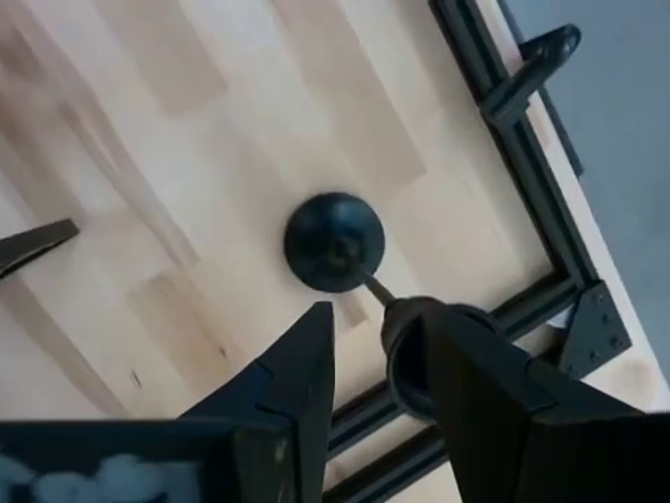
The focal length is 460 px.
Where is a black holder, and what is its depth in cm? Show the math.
Position in the image: (335, 241)
Edges: (335, 192), (335, 292)
Size in the image = 292 − 192 = 100 px
True size ≈ 6.9 cm
Distance from the camera = focal length × true size / size in the image = 460 × 6.9 / 100 = 31.7 cm
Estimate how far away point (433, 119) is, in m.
0.318
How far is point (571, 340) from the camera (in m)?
0.343
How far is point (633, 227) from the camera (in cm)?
141.3
